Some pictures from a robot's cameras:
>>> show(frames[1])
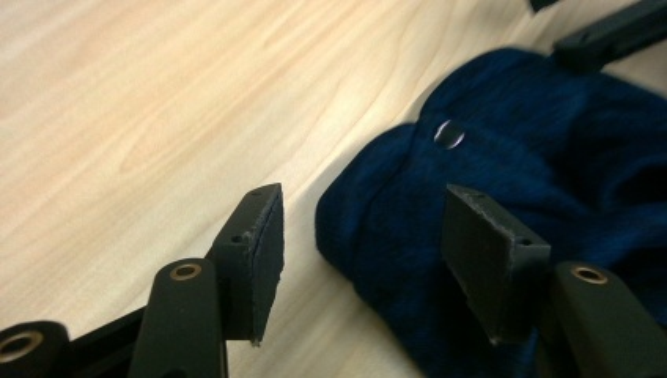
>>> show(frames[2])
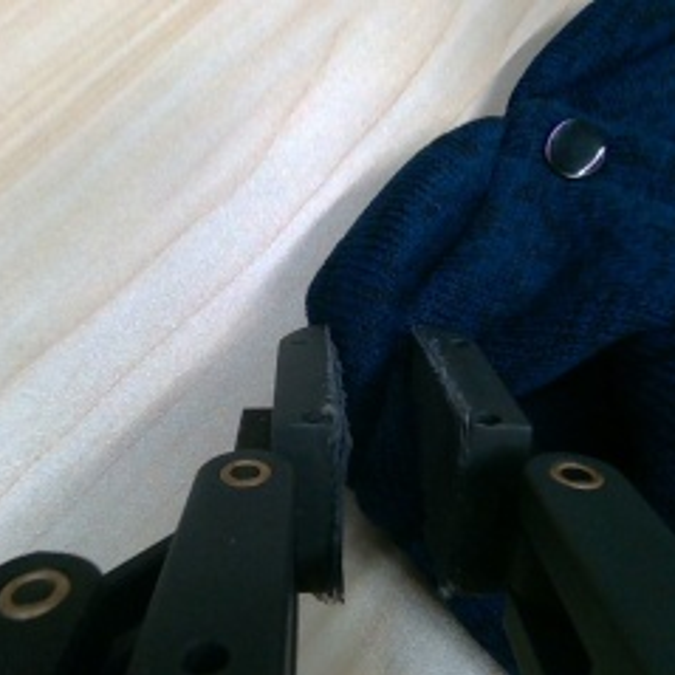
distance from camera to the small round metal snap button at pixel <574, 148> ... 0.113 metres
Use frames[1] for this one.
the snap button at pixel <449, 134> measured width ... 0.013 metres
